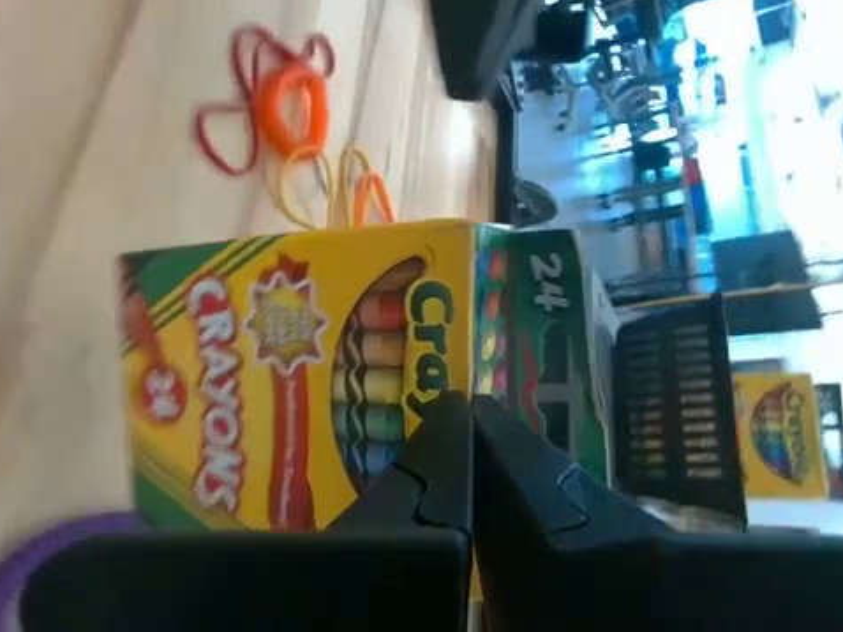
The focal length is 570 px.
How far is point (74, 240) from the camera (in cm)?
18.7
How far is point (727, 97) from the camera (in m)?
3.941
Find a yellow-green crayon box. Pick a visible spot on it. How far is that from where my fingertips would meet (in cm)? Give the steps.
Where the fingertips would meet: pixel (476, 415), depth: about 10.9 cm
Yellow-green crayon box: pixel (775, 396), depth: about 34.2 cm
Ahead = object depth - fingertip depth = 34.2 - 10.9 = 23.3 cm
Right of the fingertips: about 20.3 cm
Down from the fingertips: about 2.9 cm
Total distance = sqrt(ahead^2 + right^2 + down^2) = sqrt(23.3^2 + 20.3^2 + 2.9^2) = 31.0 cm
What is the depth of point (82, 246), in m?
0.189
